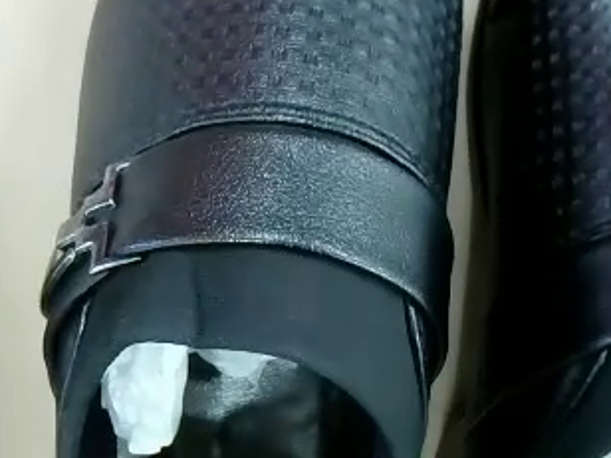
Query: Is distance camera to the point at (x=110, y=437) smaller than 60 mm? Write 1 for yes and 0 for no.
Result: 0
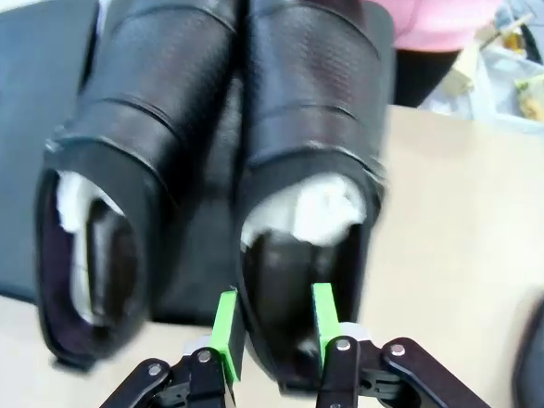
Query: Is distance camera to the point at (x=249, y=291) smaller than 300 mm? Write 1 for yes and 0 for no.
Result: 1
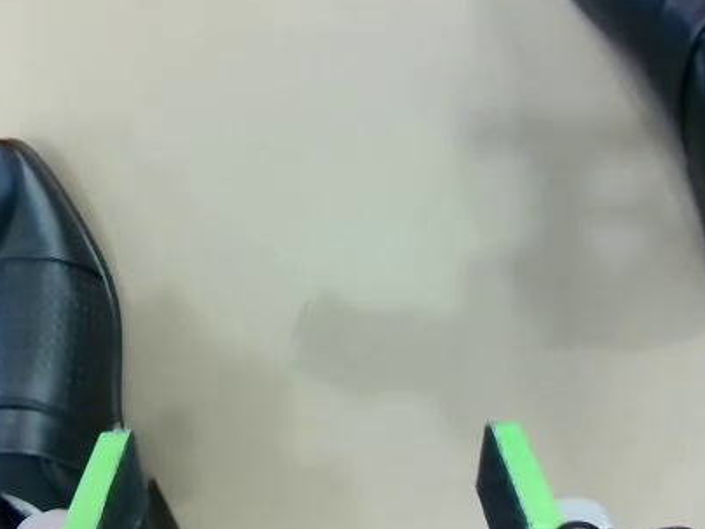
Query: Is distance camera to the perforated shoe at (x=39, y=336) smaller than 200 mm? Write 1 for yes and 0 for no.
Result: 0
